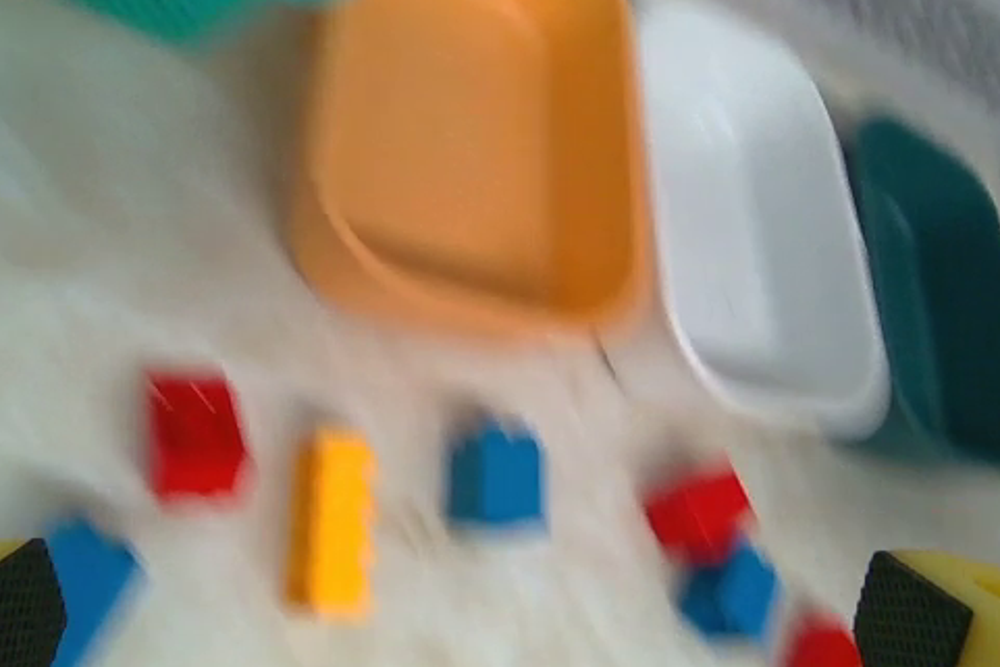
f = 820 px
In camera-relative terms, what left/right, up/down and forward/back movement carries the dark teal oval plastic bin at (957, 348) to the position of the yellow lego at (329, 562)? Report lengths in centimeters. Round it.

Left: 40cm, then down: 5cm, then back: 29cm

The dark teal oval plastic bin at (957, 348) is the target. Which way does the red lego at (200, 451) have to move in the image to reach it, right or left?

Right

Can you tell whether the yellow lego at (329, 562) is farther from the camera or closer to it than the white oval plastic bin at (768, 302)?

Closer

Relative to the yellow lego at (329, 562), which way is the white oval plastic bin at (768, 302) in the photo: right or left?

Right

